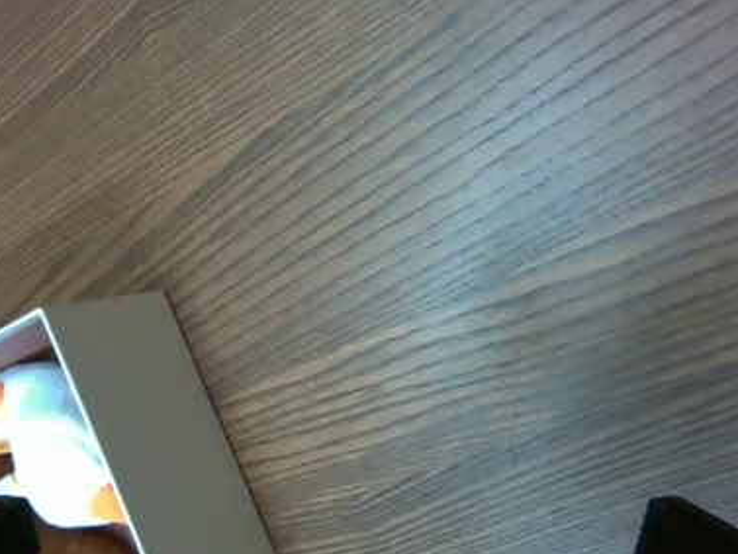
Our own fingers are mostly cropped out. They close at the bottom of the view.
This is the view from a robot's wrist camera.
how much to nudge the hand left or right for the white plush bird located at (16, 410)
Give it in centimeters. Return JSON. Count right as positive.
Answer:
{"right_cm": -16.9}
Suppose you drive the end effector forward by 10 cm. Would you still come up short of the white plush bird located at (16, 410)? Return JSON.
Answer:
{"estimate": true}
